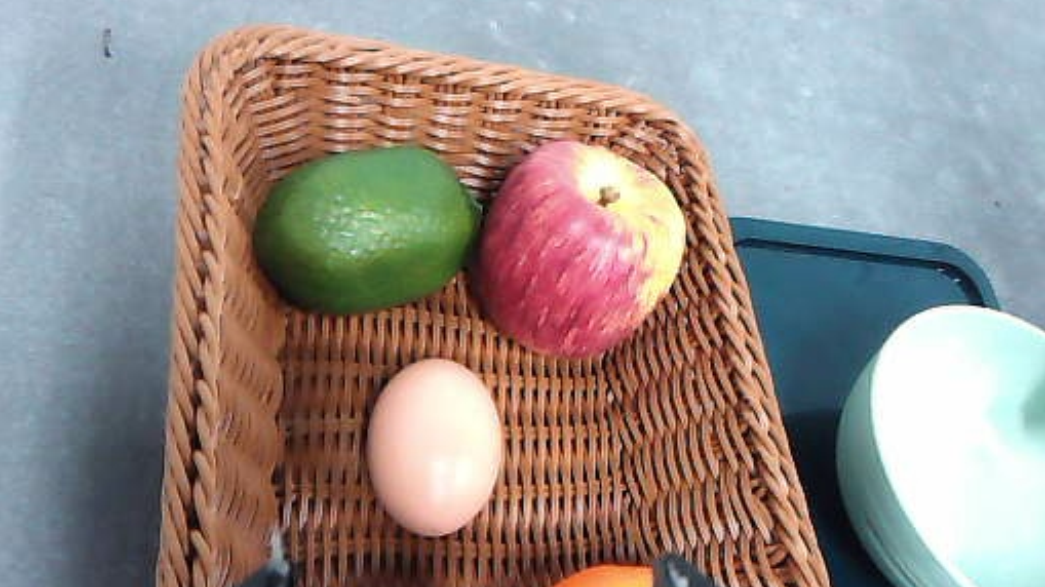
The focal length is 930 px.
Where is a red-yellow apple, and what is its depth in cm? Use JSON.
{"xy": [579, 245], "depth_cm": 30.8}
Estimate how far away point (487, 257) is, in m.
0.332
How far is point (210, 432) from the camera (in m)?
0.252
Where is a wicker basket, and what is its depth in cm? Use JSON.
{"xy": [220, 343], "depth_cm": 26.8}
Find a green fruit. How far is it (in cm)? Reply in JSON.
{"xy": [368, 230], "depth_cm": 30.3}
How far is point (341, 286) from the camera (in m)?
0.311
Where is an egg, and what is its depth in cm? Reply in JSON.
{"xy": [432, 448], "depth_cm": 29.0}
